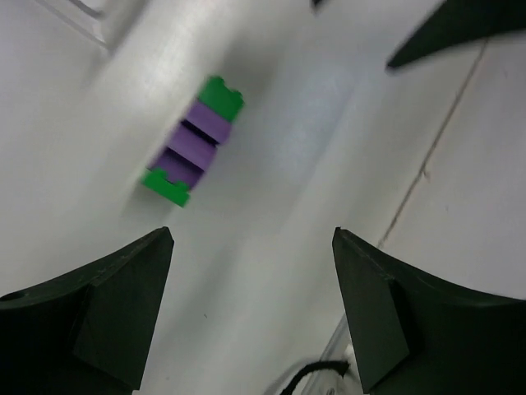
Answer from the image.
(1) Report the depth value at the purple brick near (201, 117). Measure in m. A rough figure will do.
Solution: about 0.21 meters
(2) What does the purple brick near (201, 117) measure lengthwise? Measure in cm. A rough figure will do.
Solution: about 3 centimeters
